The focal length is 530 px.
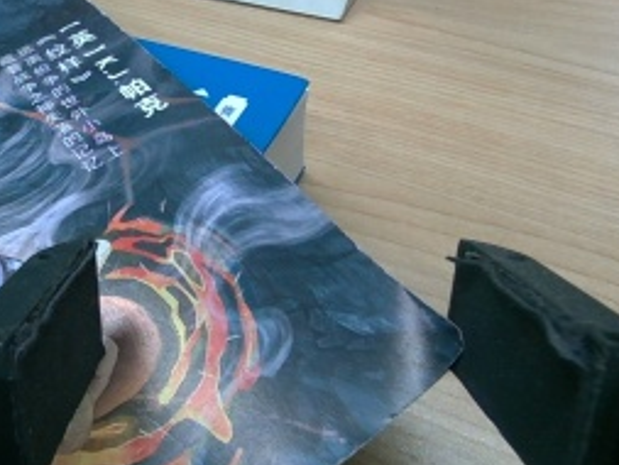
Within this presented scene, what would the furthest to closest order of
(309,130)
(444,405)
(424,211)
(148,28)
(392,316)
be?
(148,28)
(309,130)
(424,211)
(444,405)
(392,316)

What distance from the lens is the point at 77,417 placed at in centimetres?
7.7

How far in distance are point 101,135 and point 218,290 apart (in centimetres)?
5.4

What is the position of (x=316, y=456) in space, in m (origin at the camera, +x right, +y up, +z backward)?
(0.001, -0.033, -0.078)

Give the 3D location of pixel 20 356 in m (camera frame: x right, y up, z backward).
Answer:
(-0.034, -0.014, -0.057)

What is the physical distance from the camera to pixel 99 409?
0.078 meters

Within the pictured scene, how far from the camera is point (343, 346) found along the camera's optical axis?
87 mm

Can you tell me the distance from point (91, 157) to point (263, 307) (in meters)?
0.055

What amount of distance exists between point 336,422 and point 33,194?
0.076 metres

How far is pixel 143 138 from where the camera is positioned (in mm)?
118

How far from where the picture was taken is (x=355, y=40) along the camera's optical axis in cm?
23.0

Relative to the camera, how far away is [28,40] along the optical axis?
0.152m

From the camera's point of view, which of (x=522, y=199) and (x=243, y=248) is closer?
(x=243, y=248)

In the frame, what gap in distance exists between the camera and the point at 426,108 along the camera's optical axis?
0.677 feet

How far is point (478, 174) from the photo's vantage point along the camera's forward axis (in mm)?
188

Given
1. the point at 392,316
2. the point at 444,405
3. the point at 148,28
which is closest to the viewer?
the point at 392,316

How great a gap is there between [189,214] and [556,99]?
0.161 meters

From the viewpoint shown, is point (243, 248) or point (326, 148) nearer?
point (243, 248)

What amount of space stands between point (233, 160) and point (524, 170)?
0.116 m

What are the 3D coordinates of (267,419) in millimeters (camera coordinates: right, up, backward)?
(-6, -28, -80)

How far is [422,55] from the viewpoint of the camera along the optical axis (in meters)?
0.224

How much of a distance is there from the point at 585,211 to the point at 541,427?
0.122m

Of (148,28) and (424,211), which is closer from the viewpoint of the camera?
(424,211)
